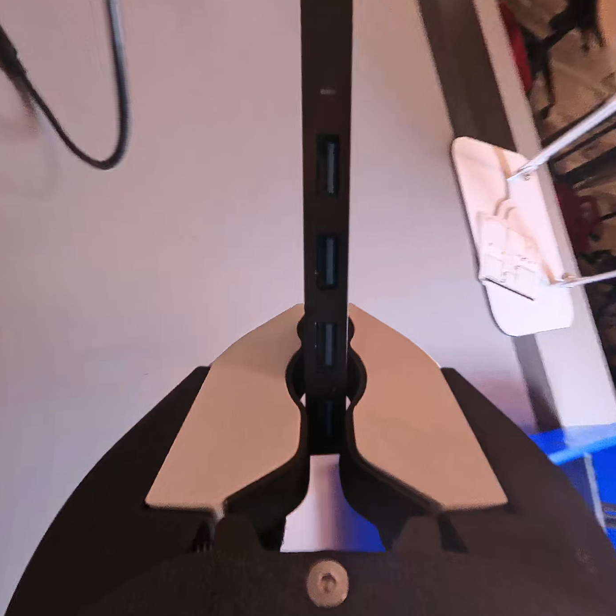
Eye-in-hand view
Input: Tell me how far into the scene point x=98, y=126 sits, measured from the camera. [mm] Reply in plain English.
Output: From where the picture was taken, point x=98, y=126 is about 221 millimetres away.
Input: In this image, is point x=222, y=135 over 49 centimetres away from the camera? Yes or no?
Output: No
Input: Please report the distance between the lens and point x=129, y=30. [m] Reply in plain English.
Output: Looking through the camera, point x=129, y=30 is about 0.247 metres away.
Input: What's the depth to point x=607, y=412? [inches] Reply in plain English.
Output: Measured from the camera, point x=607, y=412 is 16.7 inches away.
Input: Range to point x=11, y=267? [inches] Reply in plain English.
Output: Point x=11, y=267 has a depth from the camera of 7.2 inches.
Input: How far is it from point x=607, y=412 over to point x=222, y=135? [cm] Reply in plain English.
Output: Measured point to point, point x=607, y=412 and point x=222, y=135 are 53.0 centimetres apart.
